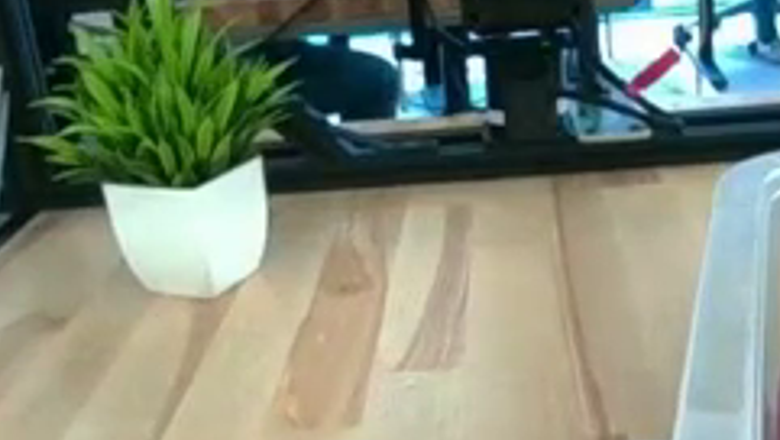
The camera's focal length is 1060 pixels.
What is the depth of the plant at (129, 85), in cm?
56.2
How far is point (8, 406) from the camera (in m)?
0.50
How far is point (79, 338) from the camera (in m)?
0.57
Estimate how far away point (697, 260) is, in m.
0.59
